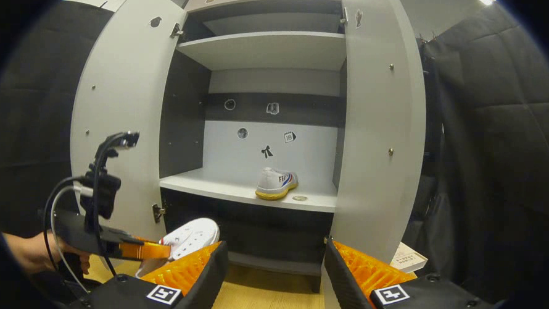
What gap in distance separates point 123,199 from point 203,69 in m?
0.565

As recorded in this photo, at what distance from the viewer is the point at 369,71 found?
0.768 feet

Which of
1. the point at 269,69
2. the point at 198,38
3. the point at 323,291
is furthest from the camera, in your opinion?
the point at 269,69

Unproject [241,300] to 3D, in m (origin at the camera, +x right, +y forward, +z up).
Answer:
(-0.090, 0.379, -0.427)

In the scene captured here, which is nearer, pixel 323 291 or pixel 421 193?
pixel 323 291

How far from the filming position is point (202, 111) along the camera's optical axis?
2.306ft

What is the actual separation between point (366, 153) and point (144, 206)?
0.518 m

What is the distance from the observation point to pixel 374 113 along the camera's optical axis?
0.733ft

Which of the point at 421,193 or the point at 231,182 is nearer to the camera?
the point at 231,182

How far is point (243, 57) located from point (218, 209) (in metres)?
0.642

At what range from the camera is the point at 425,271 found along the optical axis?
2.061 ft

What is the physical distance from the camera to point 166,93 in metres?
0.480

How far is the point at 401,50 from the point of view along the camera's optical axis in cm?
13.1

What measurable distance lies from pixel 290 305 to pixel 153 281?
47.7 cm

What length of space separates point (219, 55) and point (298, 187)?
0.529m

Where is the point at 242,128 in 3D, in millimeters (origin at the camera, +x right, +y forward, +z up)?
(-119, 719, 110)

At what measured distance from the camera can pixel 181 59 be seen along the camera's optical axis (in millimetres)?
500

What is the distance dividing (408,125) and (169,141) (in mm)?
580

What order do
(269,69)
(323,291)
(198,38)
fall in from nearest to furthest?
(323,291) → (198,38) → (269,69)

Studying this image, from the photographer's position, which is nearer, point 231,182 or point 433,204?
point 231,182

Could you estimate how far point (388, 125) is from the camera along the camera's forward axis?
6.92 inches

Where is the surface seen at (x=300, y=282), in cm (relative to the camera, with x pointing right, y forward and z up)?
(7.4, 47.3, -42.9)

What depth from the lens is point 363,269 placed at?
0.292 ft
